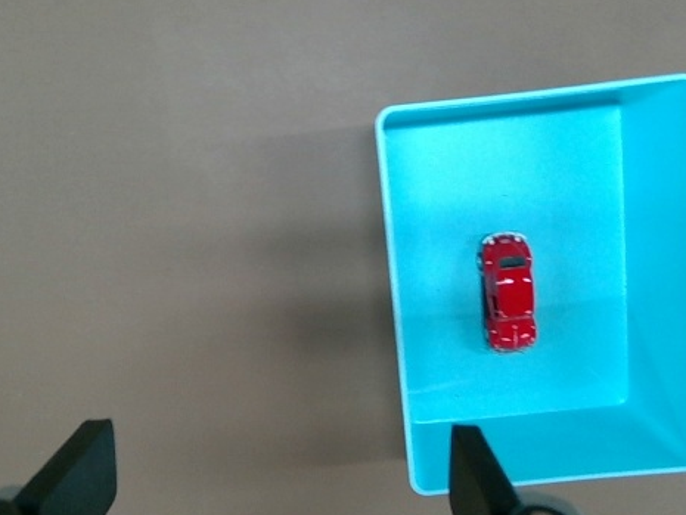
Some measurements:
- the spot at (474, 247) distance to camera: 21.4 inches
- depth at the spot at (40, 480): 4.7 inches
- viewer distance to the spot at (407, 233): 21.2 inches
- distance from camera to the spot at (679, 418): 19.4 inches
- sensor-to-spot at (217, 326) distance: 21.8 inches
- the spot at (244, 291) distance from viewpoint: 21.5 inches
